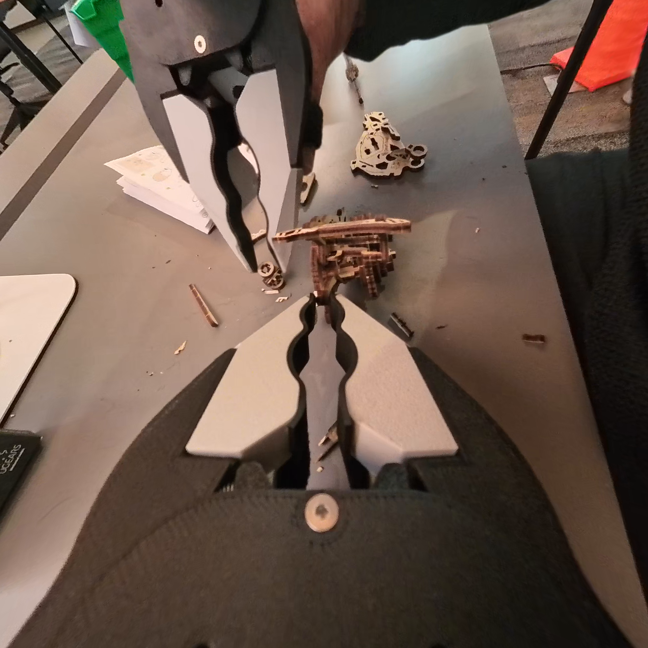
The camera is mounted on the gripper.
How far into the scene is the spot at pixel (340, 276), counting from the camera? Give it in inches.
5.7 inches
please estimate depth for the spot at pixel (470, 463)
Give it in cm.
6.1 centimetres
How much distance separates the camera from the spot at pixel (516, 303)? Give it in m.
0.161 metres
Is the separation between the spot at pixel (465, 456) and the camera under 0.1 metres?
yep
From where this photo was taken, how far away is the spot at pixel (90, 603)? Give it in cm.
4.0 centimetres
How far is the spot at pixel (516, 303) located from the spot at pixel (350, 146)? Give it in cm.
20.4 centimetres
